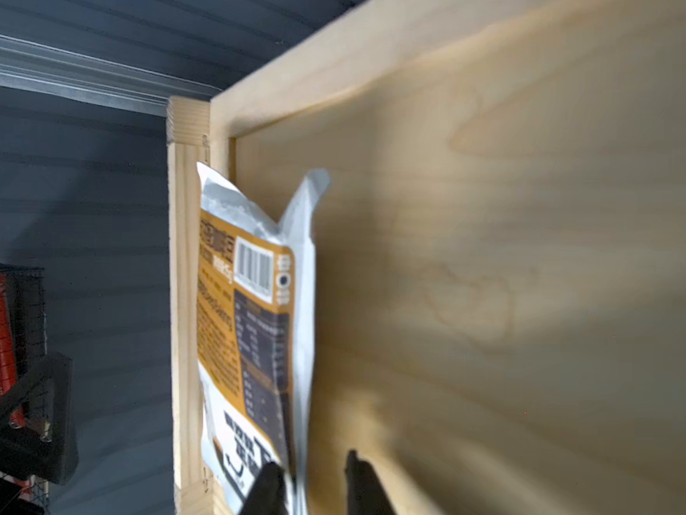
hey which is further back, point 63,101 or point 549,504
a: point 549,504 b: point 63,101
=> b
distance point 606,395 and point 425,367
a: 3.5 centimetres b: 7.4 centimetres
=> a
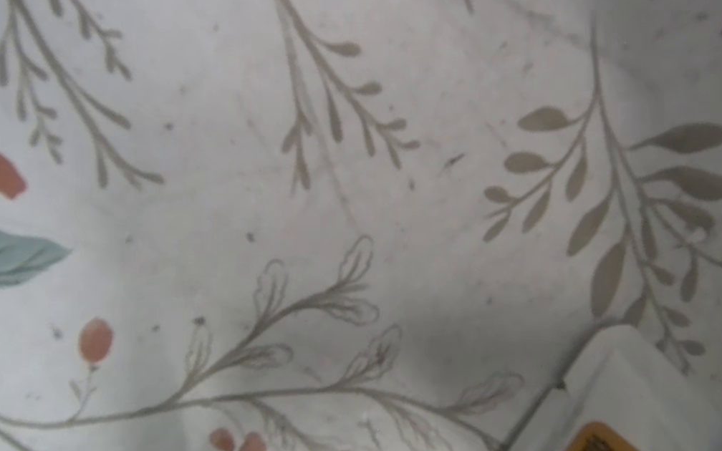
distance point 690,371 and point 41,60
a: 2.9 centimetres b: 13.0 centimetres c: 6.1 centimetres
=> b
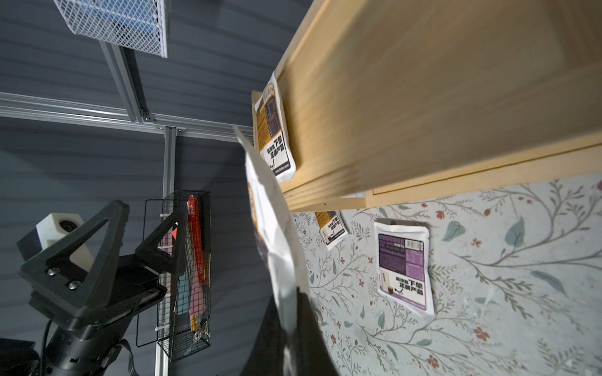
distance point 415,254 and point 499,93
a: 6.2 centimetres b: 13.5 centimetres c: 29.2 centimetres d: 2.9 centimetres
=> c
